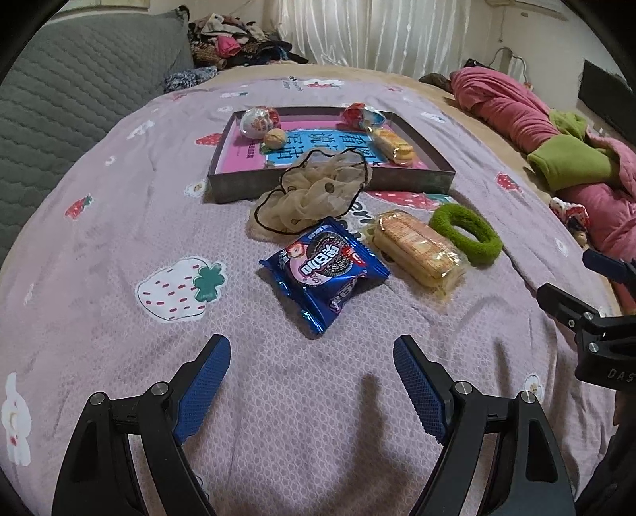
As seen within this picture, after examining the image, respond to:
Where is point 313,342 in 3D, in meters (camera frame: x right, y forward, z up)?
(0.000, 0.149, -0.044)

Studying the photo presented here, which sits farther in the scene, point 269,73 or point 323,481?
point 269,73

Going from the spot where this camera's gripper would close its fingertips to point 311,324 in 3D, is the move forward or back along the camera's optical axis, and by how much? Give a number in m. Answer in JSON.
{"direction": "forward", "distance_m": 0.022}

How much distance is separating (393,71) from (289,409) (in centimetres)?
299.0

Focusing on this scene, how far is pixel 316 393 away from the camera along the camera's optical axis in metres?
0.13

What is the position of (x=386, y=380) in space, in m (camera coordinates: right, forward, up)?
(0.044, 0.132, -0.065)

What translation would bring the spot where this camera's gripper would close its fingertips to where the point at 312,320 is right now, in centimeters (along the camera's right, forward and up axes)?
(-0.1, 2.2, 0.4)

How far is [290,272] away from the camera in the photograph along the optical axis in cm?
16.2

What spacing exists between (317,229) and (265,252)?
46mm

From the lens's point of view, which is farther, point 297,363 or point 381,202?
point 381,202

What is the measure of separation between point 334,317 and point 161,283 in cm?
13.8

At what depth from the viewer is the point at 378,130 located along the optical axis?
0.32 metres

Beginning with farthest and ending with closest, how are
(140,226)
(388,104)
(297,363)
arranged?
(388,104) > (140,226) > (297,363)

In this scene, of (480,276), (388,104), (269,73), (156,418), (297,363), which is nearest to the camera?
(156,418)

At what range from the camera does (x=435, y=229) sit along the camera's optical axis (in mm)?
205

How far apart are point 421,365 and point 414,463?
0.242 ft

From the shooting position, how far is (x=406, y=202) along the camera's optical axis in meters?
0.26

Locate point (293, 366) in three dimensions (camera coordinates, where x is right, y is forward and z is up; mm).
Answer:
(-12, 138, -56)

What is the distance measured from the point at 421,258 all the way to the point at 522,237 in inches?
7.92

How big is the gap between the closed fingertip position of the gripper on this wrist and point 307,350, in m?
0.02

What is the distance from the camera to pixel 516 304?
0.17m

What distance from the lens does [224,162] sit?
0.945 ft

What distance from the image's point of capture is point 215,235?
0.21 m

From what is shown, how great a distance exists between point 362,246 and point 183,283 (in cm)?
14.3

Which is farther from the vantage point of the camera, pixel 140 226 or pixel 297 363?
pixel 140 226

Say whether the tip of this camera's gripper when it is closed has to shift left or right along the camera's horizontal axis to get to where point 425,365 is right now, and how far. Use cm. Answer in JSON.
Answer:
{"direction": "right", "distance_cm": 4.5}

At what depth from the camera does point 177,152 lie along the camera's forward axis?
31.5cm
